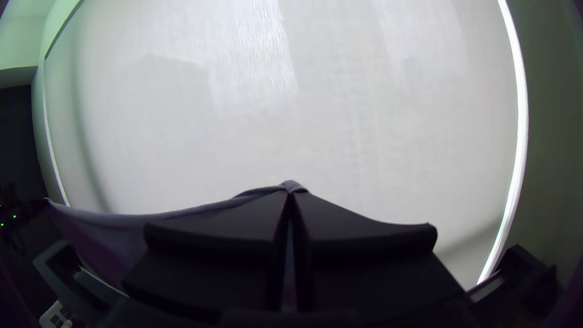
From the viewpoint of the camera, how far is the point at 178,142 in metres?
0.406

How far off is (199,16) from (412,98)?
0.457 m

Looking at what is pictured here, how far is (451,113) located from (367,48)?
22.4 centimetres

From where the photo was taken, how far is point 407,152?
364mm

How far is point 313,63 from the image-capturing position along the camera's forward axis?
0.350 meters

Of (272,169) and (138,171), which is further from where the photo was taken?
(138,171)

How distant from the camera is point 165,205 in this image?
1.453 feet

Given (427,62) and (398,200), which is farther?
(398,200)

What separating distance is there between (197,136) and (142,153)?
0.187 m

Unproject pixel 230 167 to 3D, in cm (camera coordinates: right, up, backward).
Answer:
(-12.3, -5.6, -40.3)

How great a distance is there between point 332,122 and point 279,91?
11.0cm

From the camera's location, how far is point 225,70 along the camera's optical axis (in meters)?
0.367

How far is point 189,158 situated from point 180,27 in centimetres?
28.9

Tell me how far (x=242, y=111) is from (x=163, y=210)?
346 mm

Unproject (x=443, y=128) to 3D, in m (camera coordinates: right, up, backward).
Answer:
(0.309, 0.022, -0.346)

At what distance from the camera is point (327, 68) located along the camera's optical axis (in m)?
0.349

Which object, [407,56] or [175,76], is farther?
[175,76]

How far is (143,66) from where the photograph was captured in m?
0.383

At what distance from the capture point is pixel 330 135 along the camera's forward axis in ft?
1.220

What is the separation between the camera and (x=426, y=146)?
358 millimetres

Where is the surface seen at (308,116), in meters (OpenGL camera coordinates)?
(0.030, 0.041, -0.369)
